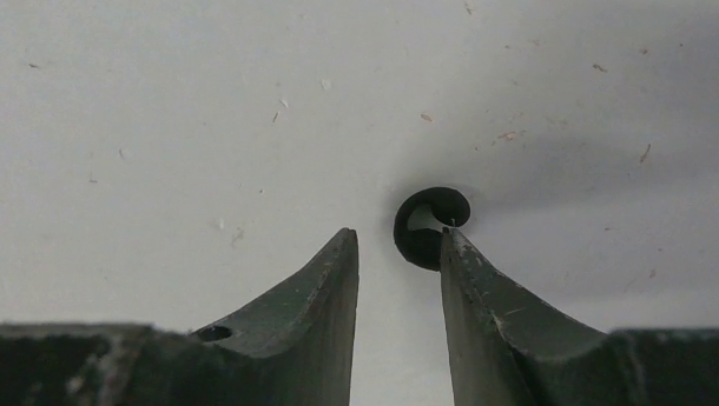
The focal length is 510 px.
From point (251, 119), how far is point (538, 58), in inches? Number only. 3.7
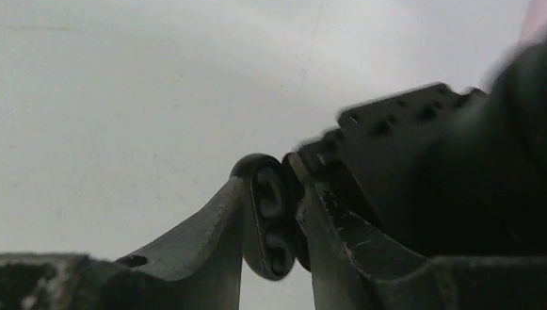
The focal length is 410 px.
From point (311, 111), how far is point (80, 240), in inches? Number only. 11.1
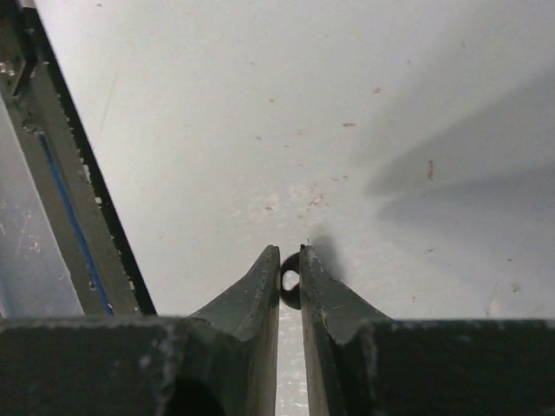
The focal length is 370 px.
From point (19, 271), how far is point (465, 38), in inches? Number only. 23.6
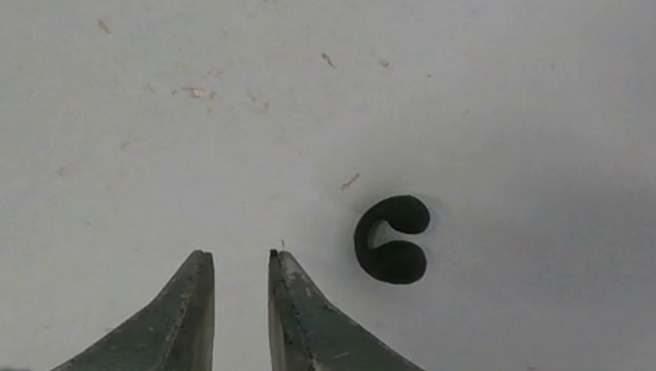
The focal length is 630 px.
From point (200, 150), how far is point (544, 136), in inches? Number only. 4.4
